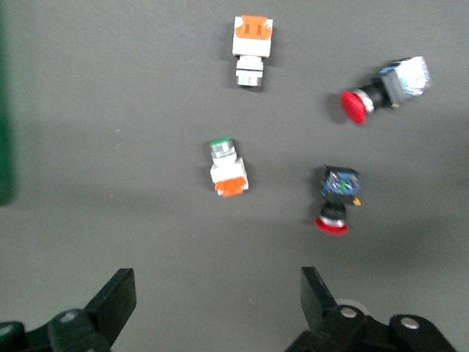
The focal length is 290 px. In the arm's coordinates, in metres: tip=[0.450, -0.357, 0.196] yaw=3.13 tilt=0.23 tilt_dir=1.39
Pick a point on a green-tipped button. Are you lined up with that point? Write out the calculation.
Green-tipped button: at (228, 168)
Going straight down, the gripper lands at: (233, 188)
Offset right in the image ≈ -0.005 m
Offset up in the image ≈ 0.024 m
Image right, in the arm's axes = (cos(yaw), sin(yaw)) = (cos(3.13), sin(3.13)) = (-1.000, 0.012)
Image up, in the arm's axes = (-sin(yaw), cos(yaw)) = (-0.012, -1.000)
Move = offset right × image right + offset up × image up = -0.005 × (-1.000, 0.012) + 0.024 × (-0.012, -1.000) = (0.005, -0.024) m
Target = tip + move = (0.450, -0.357) + (0.005, -0.024) = (0.455, -0.381) m
Distance to move = √(0.005² + (-0.024)²) = 0.025 m
Lined up (within 0.02 m)? 0.025 ≥ 0.02, so no
